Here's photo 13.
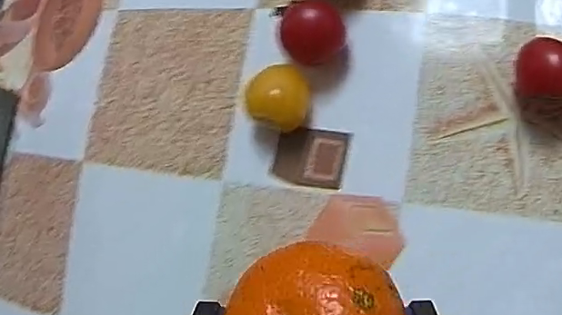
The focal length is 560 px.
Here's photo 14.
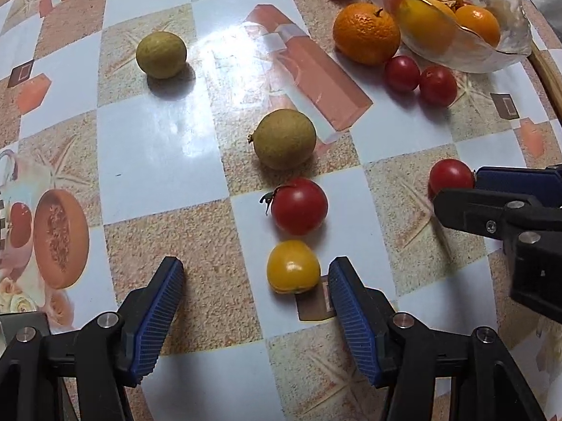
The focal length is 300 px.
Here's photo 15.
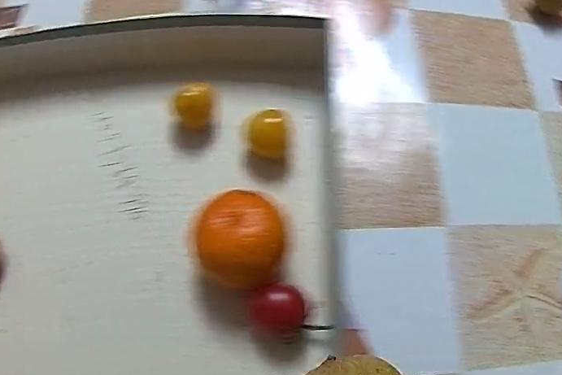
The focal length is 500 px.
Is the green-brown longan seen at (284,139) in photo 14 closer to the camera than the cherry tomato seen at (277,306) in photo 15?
yep

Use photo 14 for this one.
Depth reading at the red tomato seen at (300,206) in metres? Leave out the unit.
0.114

